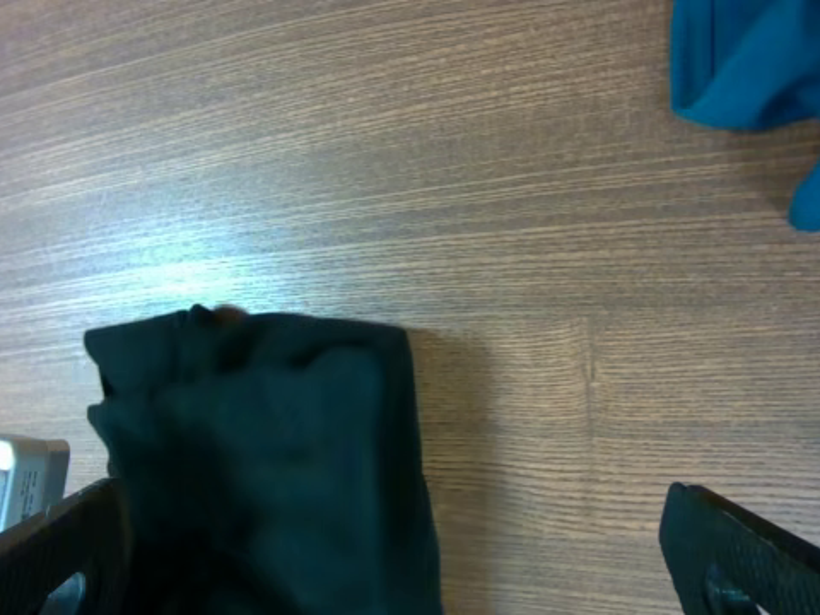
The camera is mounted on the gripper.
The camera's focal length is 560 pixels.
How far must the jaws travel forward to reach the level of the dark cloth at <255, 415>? ~6.1 inches
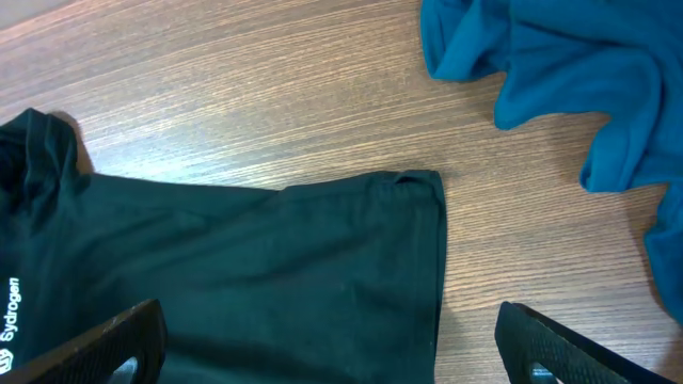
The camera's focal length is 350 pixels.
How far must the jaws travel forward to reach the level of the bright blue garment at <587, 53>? ~6.7 inches
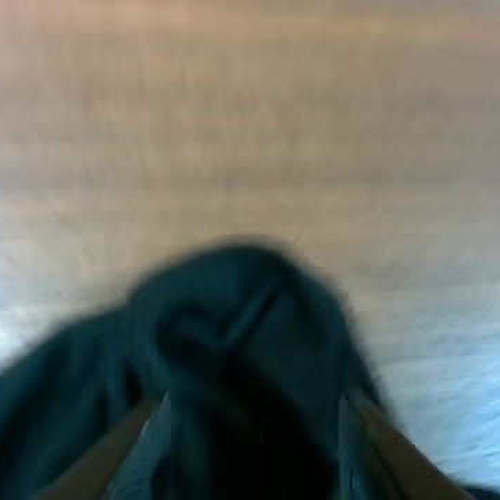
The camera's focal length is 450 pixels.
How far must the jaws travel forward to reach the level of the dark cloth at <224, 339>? ~2.0 inches
